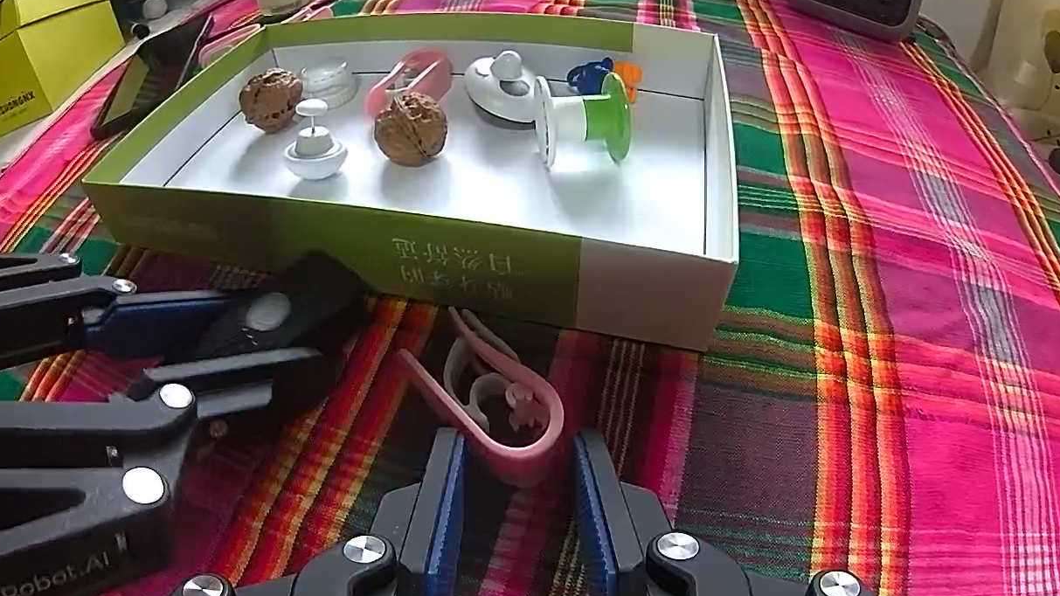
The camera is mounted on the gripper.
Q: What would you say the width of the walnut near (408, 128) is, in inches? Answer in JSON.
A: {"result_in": 1.1}
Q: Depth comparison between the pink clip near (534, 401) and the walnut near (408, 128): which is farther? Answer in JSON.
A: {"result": "walnut"}
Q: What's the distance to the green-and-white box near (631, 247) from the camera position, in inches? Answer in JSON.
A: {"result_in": 4.8}
